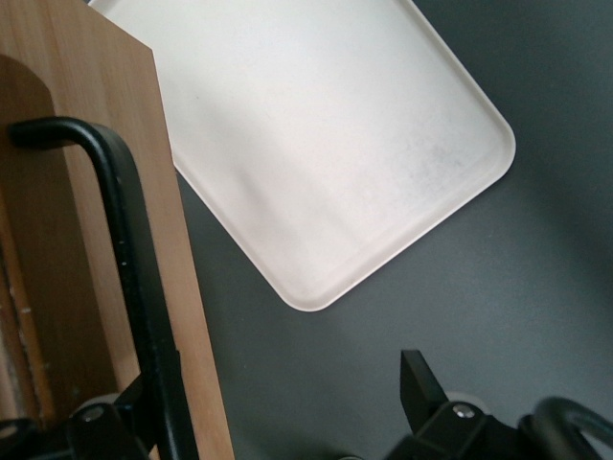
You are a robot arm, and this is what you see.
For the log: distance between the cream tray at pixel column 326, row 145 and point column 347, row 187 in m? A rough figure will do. 0.05 m
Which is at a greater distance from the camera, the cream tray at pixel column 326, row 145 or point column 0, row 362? the cream tray at pixel column 326, row 145
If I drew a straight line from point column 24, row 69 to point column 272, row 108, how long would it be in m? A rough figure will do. 0.26 m
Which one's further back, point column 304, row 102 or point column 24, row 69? point column 304, row 102
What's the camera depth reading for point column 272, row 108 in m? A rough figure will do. 0.37 m
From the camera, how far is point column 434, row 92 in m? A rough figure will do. 0.34 m
